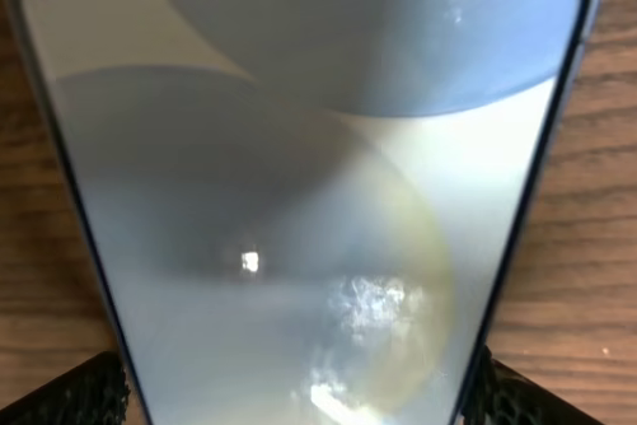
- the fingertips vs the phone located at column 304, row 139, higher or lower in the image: lower
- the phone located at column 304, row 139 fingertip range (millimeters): 56
